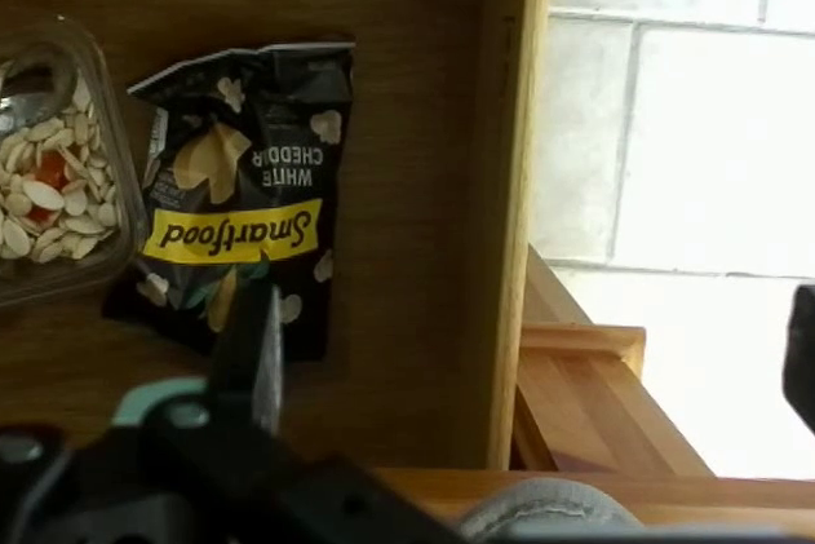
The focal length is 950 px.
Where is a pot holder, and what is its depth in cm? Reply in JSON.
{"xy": [546, 499], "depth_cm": 30.1}
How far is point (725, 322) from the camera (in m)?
1.266
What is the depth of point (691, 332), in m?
1.266
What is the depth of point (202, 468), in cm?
10.4
